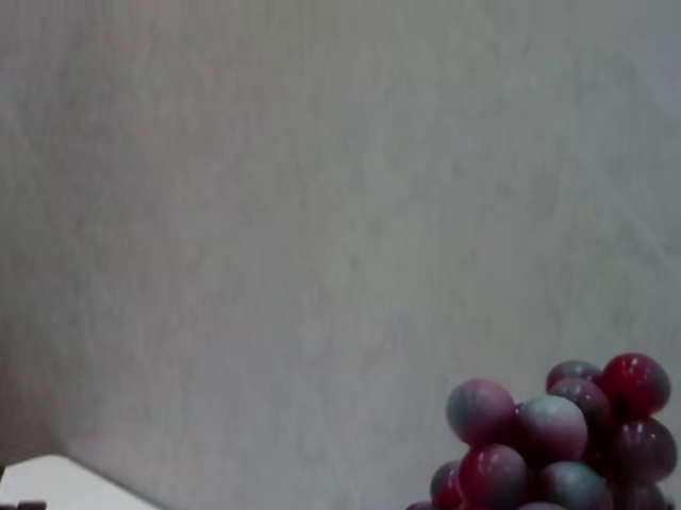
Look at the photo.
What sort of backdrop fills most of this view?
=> A plain, grey, wall-like surface
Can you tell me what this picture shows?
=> A bunch of shiny dark red and purple grapes sits in the lower right against a plain grey background, with part of a white object in the lower left corner.
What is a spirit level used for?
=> A spirit level is used to check whether a surface is perfectly horizontal or vertical.
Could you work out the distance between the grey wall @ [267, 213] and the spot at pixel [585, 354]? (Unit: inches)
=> About 13.6 inches apart.
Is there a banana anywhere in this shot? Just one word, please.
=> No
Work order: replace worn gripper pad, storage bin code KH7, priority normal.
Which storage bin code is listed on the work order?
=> The storage bin code listed is KH7.
